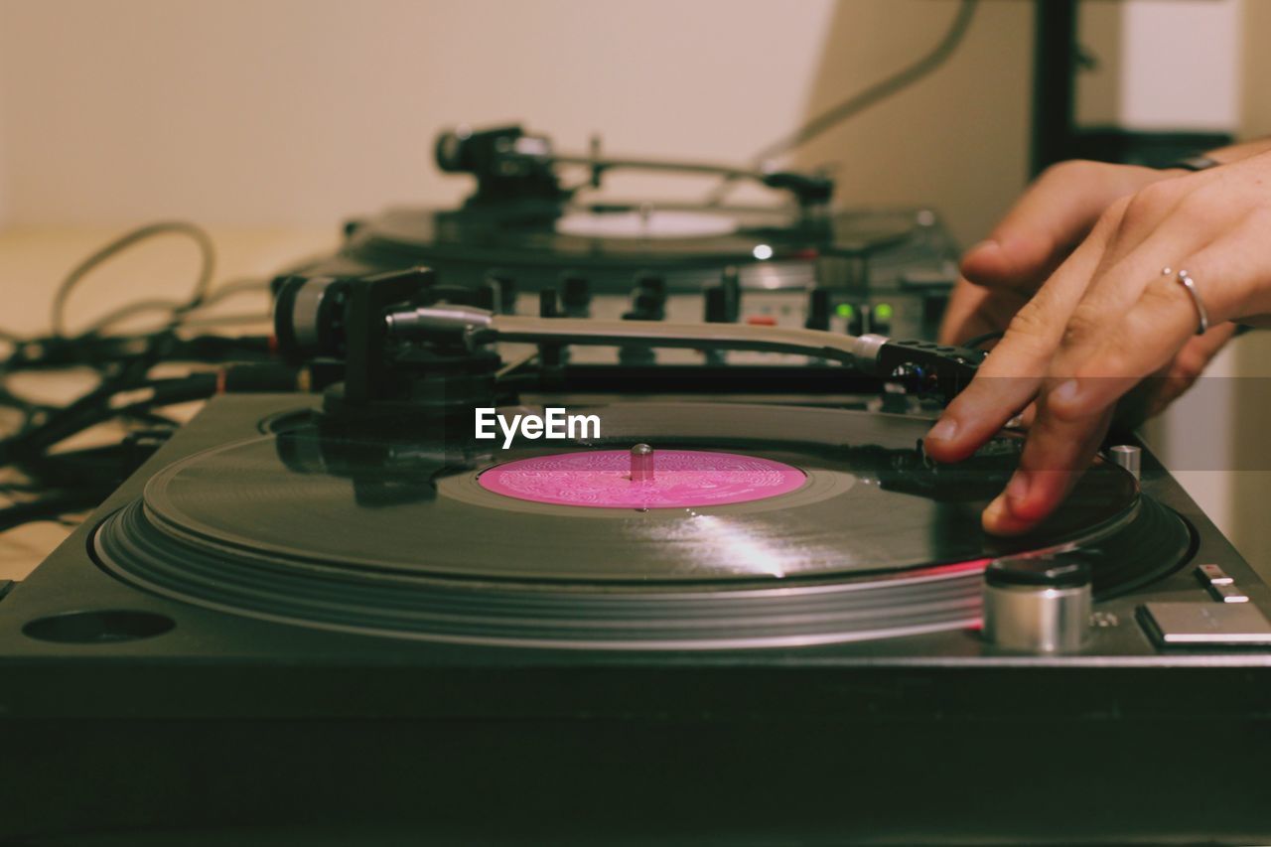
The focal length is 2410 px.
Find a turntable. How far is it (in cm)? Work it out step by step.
Pixel: (658, 243)
Opposite edges: (349, 222), (953, 274)
Apparent span = sqrt((953 - 349)^2 + (274 - 222)^2) = 606 px
Real span: about 30.2 cm
Distance from the camera = focal length * real span / apparent span = 2410 * 30.2 / 606 = 120.1 cm
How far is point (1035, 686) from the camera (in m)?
0.648
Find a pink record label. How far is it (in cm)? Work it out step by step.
Pixel: (645, 494)
Opposite edges: (478, 481), (806, 479)
Apparent span = sqrt((806 - 478)^2 + (481 - 479)^2) = 328 px
Real span: about 10.9 cm
Distance from the camera = focal length * real span / apparent span = 2410 * 10.9 / 328 = 80.1 cm
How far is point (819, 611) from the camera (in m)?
0.666
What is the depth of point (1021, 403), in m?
0.769
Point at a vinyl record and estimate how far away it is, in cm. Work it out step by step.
Pixel: (614, 556)
Opposite edges: (95, 540), (1186, 533)
Apparent span = sqrt((1186 - 95)^2 + (540 - 533)^2) = 1091 px
Real span: about 32.7 cm
Distance from the camera = focal length * real span / apparent span = 2410 * 32.7 / 1091 = 72.2 cm
